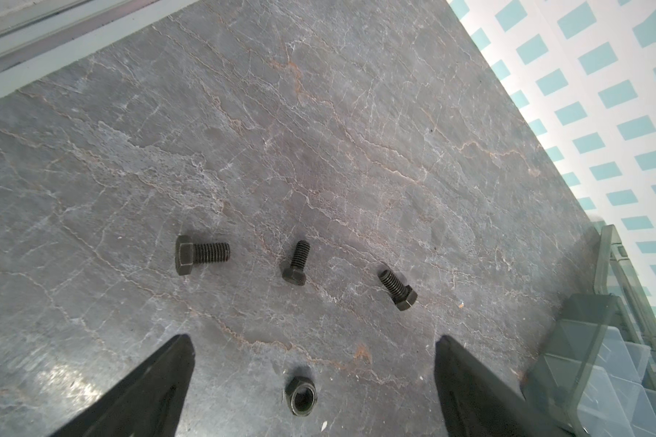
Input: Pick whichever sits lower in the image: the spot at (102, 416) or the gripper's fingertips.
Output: the spot at (102, 416)
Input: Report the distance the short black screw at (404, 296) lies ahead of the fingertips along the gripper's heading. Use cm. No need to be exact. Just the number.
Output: 11
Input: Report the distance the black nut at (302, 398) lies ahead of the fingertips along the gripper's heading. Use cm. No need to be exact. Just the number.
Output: 5
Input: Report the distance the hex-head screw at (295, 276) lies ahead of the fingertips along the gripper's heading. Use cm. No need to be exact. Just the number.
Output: 8
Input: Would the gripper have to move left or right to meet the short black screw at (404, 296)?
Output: right
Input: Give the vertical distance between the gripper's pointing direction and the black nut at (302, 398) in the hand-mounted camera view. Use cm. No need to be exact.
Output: down: 12
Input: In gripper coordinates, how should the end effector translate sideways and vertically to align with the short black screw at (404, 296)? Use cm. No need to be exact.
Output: right: 9, then down: 8
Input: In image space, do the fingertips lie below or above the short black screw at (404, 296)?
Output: below
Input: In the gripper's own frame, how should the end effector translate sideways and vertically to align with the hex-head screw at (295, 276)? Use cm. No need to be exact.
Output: left: 1, then down: 4
